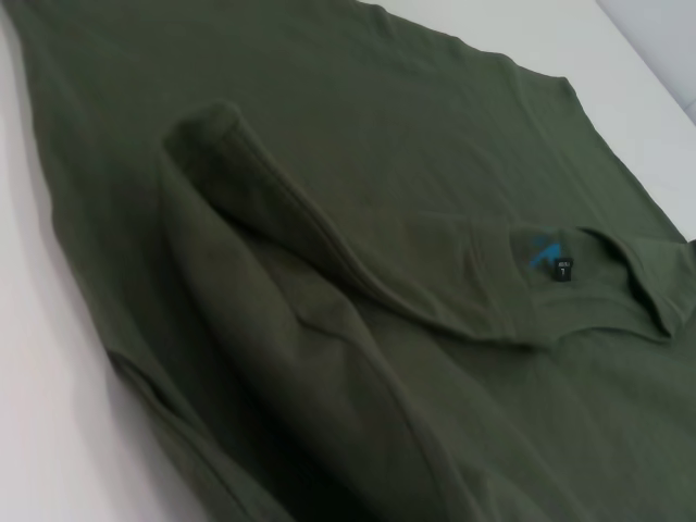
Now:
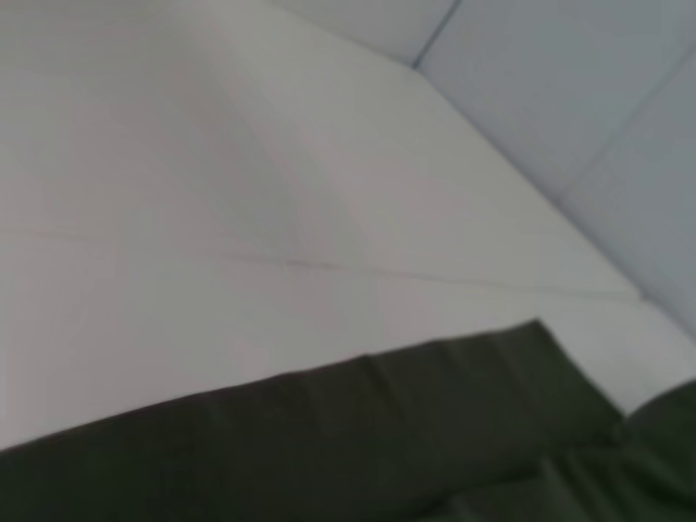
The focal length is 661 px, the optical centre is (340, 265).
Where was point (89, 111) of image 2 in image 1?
out of view
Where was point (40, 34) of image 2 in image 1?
out of view
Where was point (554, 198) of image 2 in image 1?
[685, 102]
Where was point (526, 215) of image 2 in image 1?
[655, 113]
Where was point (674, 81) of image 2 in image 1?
out of view
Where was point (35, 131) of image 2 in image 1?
out of view
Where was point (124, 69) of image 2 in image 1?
out of view
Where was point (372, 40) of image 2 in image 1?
out of view
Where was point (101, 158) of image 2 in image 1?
out of view
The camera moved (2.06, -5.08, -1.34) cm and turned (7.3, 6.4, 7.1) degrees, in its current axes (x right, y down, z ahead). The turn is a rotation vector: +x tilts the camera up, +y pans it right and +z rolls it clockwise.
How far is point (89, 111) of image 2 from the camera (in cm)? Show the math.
Match in image 1: out of view, so can't triangulate
Depth: about 45.5 cm
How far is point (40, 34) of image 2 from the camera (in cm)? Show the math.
Match in image 1: out of view, so can't triangulate
Depth: about 50.3 cm
